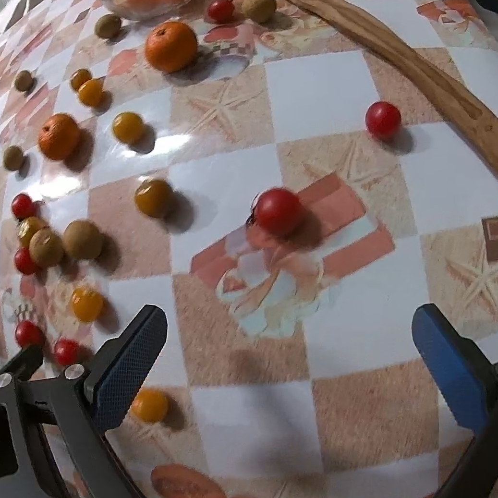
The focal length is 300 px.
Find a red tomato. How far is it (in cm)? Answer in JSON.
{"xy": [278, 210], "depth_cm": 13.3}
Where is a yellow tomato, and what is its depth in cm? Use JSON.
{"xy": [150, 406], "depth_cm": 12.2}
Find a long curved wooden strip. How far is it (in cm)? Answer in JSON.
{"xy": [416, 64], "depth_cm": 15.1}
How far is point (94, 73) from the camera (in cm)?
19.4
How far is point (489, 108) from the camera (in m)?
0.151
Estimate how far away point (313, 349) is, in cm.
13.6
